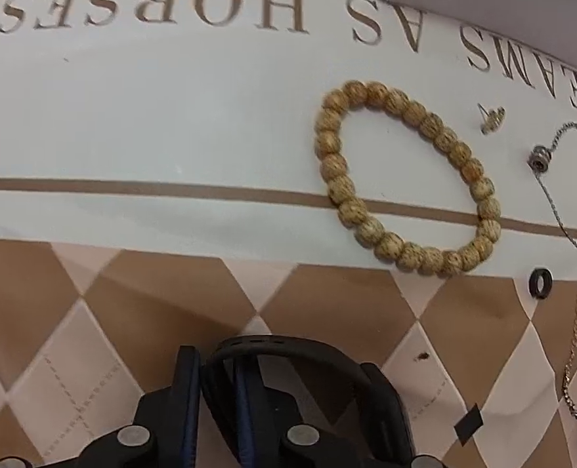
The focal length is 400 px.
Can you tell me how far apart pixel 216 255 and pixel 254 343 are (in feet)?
0.114

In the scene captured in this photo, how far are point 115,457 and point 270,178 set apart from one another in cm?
10.5

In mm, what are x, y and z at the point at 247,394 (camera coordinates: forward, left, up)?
(93, 9, -39)

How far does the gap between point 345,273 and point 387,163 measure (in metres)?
0.045

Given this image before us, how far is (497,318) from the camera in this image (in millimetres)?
150

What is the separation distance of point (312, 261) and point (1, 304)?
115mm

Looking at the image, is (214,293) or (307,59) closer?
(214,293)

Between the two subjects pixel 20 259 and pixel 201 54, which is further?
pixel 201 54

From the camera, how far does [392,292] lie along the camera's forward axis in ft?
0.470

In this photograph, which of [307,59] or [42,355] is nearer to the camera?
[42,355]

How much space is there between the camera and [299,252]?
140 millimetres

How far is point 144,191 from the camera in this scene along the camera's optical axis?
134 millimetres

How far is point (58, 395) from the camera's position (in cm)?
11.7

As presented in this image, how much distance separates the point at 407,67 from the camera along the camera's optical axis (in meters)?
0.161

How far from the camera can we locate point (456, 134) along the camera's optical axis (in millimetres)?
157

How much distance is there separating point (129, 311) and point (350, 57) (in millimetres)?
132

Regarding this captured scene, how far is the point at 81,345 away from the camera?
12.2 cm

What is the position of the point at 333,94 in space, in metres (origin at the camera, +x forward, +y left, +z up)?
(0.148, -0.019, 0.053)

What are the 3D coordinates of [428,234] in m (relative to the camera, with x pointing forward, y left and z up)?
(0.150, -0.055, 0.000)

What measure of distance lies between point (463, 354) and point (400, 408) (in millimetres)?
45

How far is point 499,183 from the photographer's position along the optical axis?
0.524 ft
